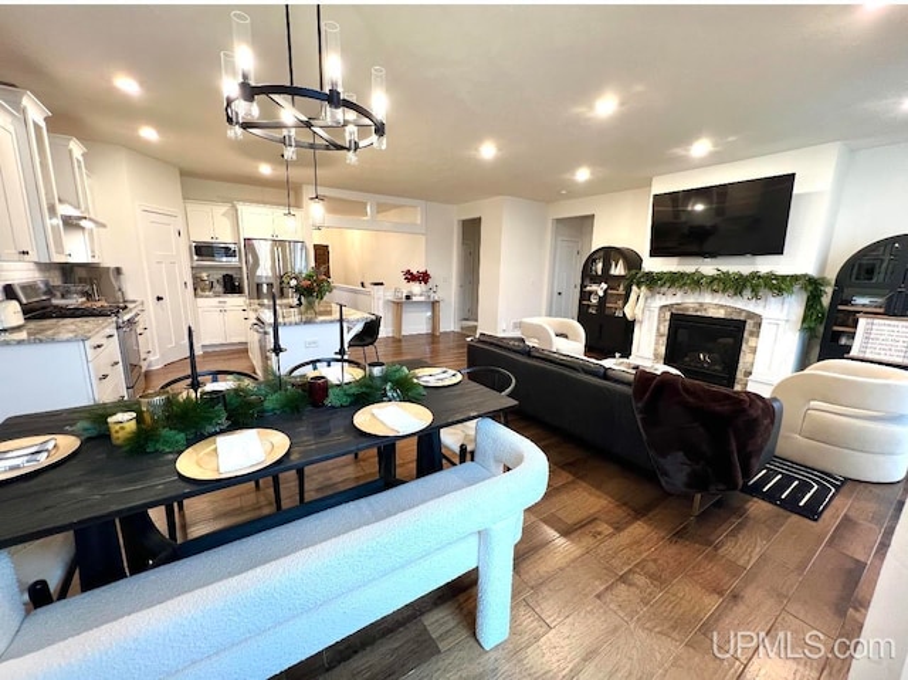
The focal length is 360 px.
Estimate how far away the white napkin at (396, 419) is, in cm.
149.6
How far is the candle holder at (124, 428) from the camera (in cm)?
125.1
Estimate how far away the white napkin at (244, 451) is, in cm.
122.4
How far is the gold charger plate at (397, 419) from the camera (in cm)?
151.1
